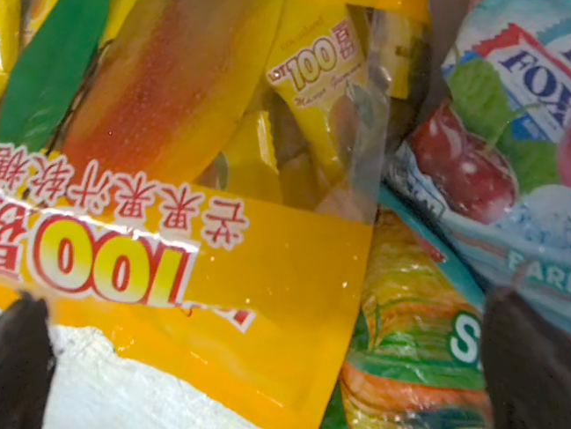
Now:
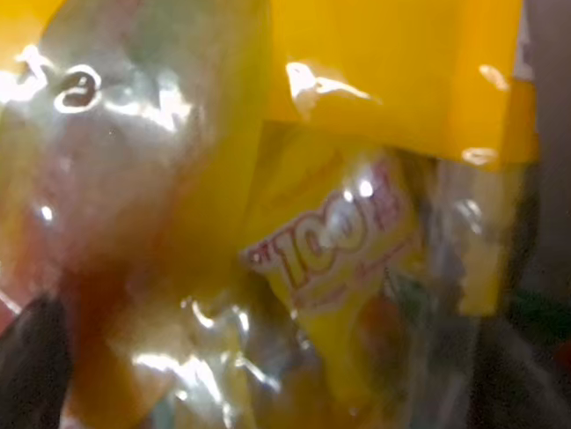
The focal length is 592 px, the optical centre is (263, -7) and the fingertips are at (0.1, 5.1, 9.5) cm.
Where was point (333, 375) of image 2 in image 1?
[316, 148]
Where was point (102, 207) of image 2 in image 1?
[190, 46]
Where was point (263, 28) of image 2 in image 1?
out of view
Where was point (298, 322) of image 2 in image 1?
[297, 115]
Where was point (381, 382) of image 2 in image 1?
[343, 149]
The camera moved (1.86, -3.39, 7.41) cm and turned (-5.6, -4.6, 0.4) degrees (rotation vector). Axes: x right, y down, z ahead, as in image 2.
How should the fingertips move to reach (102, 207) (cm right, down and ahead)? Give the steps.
Same point in image 1: (190, 46)
Lens distortion: small
Corrected for the turn = (190, 46) rotated by (5.6, 4.6, -0.4) degrees = (238, -12)
Shift in y = -12 − 207 = -219 px
Pixels from centre = -12 − (-7) = -5 px
Depth = (focal length × move down − pixels from centre × move ahead) ÷ shift = (592 × (-3.39) − (-5) × 7.41) ÷ (-219) = (-2006.88 − (-37.05)) ÷ (-219) = -1969.83 ÷ (-219) = 9.0 cm
Right of the camera ≈ -2.5 cm
Down from the camera ≈ 3.0 cm
Offset = (right, down, depth) − fingertips = (-2.5, 3.0, 9.0) − (0.1, 5.1, 9.5) = (-2.6, -2.1, -0.5) cm
Is that point where the fingertips would close? no
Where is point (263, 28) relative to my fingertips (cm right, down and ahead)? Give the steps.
Same point in image 1: out of view, so can't triangulate
Depth by eye ≈ 8.4 cm
Right of the camera = (x − centre x) × depth ÷ focal length = (263 − 263) × 8.4 ÷ 592 = 0.0 cm
Down from the camera = (y − centre y) × depth ÷ focal length = (28 − (-7)) × 8.4 ÷ 592 = 0.5 cm
Offset = (right, down, depth) − fingertips = (0.0, 0.5, 8.4) − (0.1, 5.1, 9.5) = (-0.1, -4.6, -1.1) cm
Is that point where the fingertips would close? no
